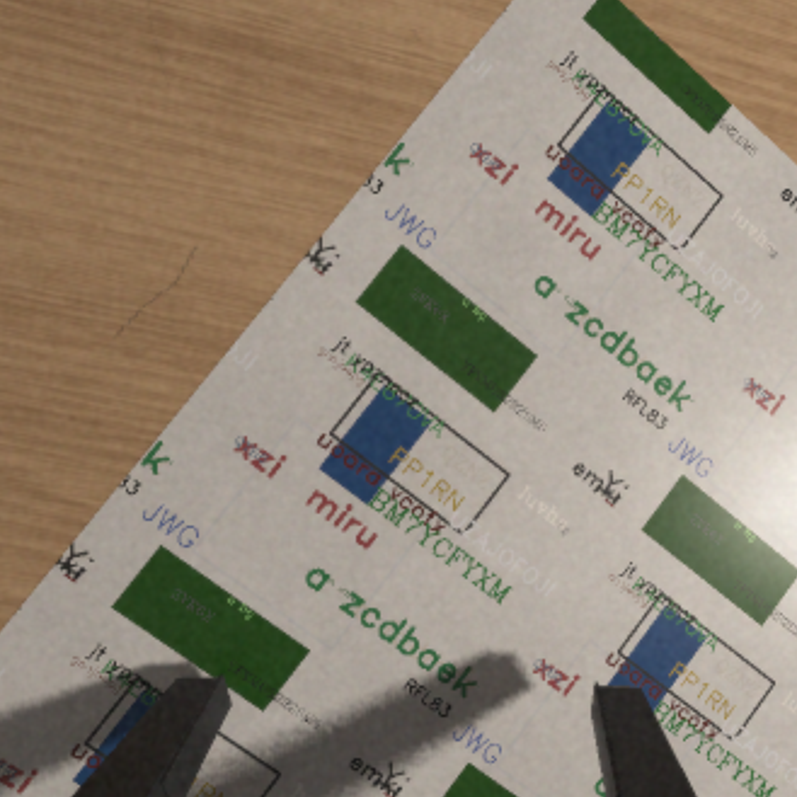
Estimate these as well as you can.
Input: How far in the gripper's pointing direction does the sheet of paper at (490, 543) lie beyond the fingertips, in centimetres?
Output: 2.5 cm
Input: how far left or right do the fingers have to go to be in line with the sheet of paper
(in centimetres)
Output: 1.6 cm to the right
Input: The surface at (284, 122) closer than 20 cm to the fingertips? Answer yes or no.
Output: yes
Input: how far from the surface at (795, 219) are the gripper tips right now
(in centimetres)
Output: 13.5 cm
